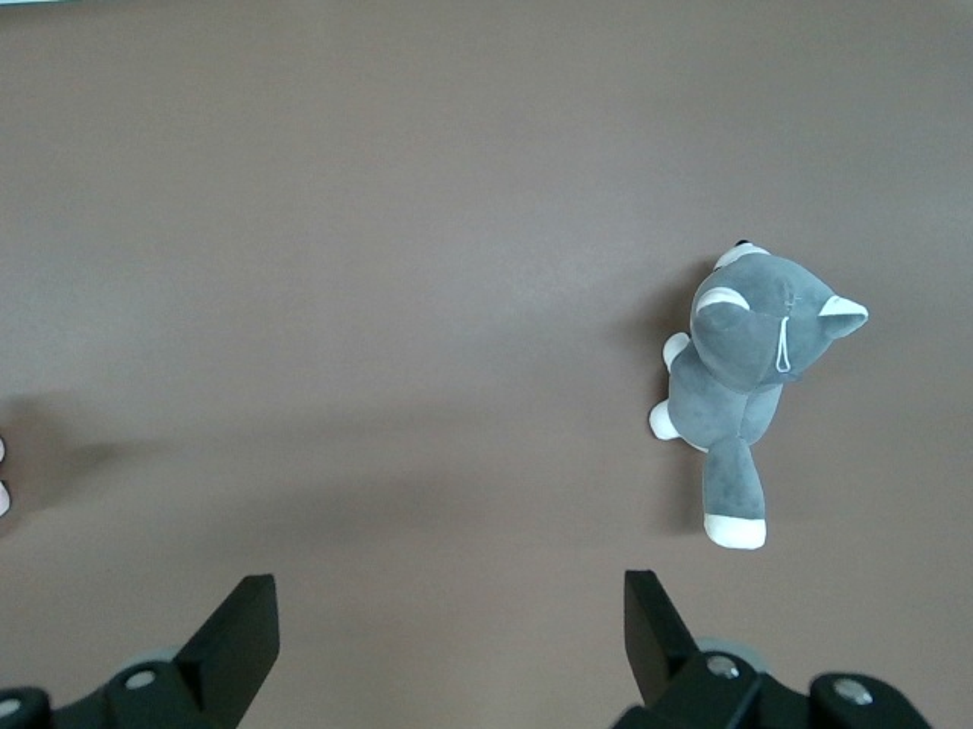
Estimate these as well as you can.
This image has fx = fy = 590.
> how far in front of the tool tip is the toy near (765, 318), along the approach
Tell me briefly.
31.3 cm forward.
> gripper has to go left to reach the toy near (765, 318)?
no
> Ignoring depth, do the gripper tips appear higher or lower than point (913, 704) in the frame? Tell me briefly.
The gripper tips are higher in the frame.
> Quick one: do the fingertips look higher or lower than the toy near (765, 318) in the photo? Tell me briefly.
The fingertips are lower in the photo.
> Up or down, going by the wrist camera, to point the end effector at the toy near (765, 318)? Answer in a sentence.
The answer is up.
